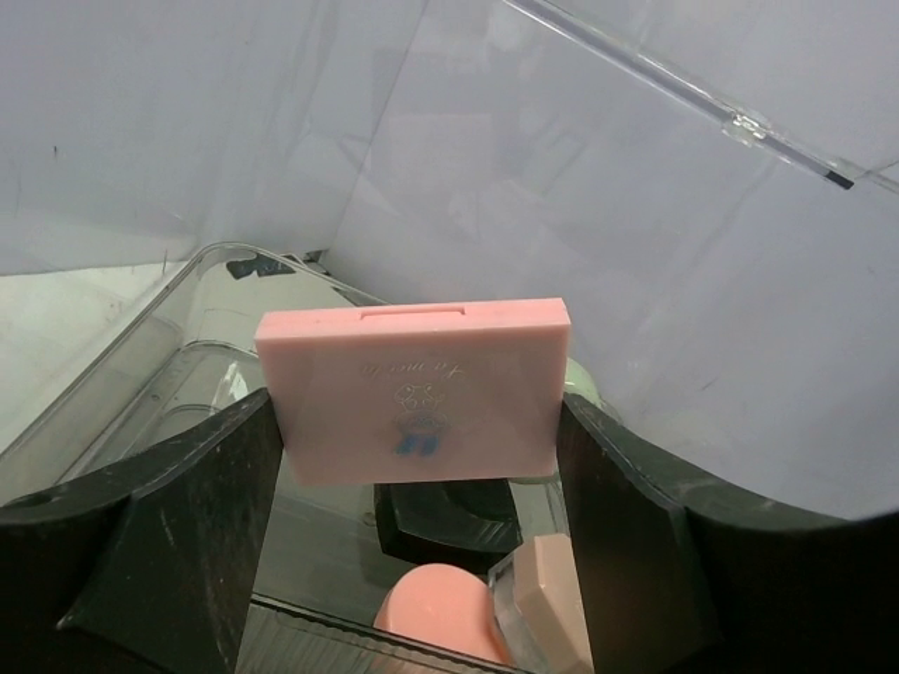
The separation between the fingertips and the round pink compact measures 10.0 cm.
